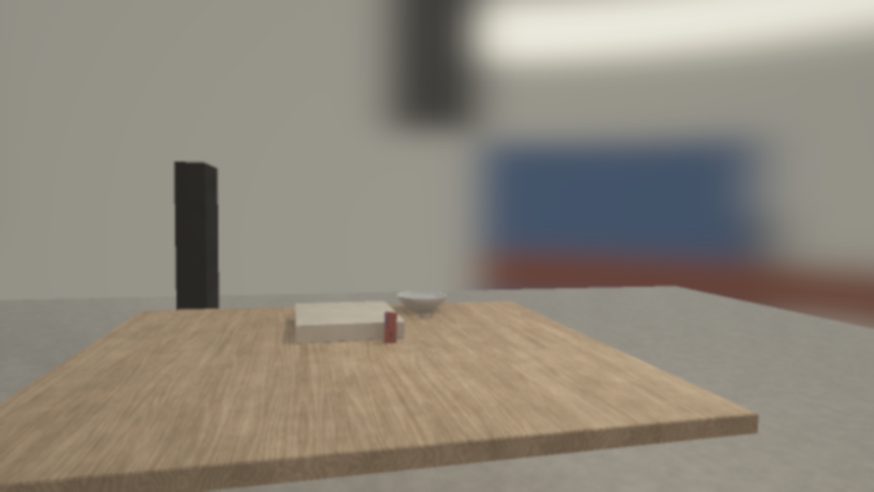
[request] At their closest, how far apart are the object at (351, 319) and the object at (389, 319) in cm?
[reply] Approx. 1.8 cm
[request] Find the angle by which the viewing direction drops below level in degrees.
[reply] Approx. 4 degrees
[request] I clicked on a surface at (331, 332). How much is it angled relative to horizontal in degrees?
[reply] Approx. 90 degrees
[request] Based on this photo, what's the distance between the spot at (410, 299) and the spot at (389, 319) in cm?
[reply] Approx. 30.5 cm
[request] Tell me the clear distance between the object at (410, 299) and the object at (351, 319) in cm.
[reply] Approx. 5.6 cm
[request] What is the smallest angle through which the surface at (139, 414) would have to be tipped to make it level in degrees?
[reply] Approx. 0 degrees
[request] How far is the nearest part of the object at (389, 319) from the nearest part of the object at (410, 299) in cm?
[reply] Approx. 28.9 cm
